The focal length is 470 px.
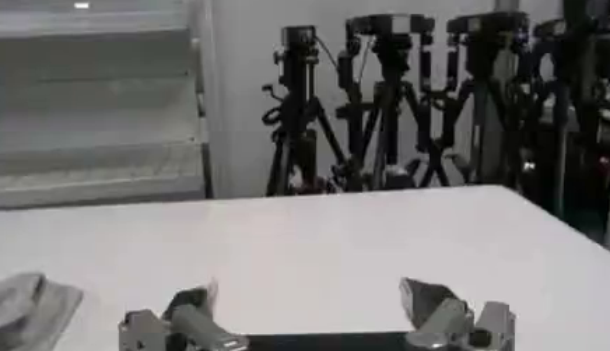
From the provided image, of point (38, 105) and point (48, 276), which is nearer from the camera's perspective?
point (48, 276)

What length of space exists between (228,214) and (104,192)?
0.535 m

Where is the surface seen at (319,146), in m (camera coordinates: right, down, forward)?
(0.042, -0.084, 1.365)

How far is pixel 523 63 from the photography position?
1.251 metres

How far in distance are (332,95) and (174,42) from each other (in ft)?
1.800

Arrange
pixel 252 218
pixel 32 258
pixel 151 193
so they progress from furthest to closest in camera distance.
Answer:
pixel 151 193, pixel 252 218, pixel 32 258

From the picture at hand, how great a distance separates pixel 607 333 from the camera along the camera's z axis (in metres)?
0.385

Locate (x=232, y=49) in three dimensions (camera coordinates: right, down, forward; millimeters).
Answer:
(-241, -417, 1562)

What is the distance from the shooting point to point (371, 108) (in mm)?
1258

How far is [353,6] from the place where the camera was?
5.348ft

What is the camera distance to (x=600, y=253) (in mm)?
516

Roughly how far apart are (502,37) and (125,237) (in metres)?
1.105

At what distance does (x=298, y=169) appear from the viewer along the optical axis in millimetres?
1198

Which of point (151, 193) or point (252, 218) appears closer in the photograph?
point (252, 218)

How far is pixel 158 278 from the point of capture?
49.0 cm

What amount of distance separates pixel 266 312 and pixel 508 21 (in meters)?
1.081

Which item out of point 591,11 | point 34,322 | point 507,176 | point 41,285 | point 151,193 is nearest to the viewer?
point 34,322

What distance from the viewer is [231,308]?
437mm

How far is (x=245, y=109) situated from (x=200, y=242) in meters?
1.068

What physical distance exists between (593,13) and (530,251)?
134.4 cm

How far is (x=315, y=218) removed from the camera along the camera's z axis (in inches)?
25.23

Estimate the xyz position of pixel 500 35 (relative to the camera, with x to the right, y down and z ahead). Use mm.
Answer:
(524, -374, 1260)
